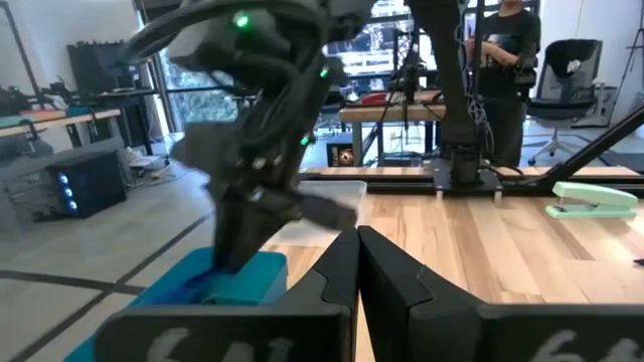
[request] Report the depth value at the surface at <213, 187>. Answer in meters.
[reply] 0.273 m.
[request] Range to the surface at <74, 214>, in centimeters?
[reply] 262.8 cm.
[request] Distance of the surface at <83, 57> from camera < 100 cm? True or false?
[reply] False.
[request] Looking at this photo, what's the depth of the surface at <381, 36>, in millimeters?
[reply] 3589 mm.
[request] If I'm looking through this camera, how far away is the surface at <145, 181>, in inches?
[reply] 136.6 in.
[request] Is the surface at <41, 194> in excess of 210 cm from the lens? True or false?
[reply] True.
